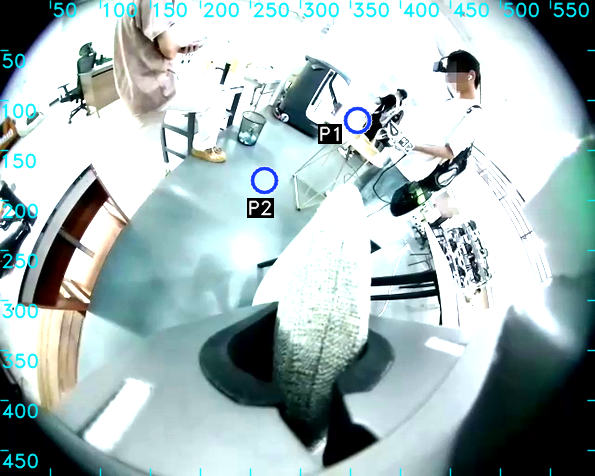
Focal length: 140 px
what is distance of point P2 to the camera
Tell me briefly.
Approximately 113.0 centimetres.

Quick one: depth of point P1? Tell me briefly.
About 228.7 centimetres from the camera.

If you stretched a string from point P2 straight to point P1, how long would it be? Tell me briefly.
Somewhere around 275.7 centimetres.

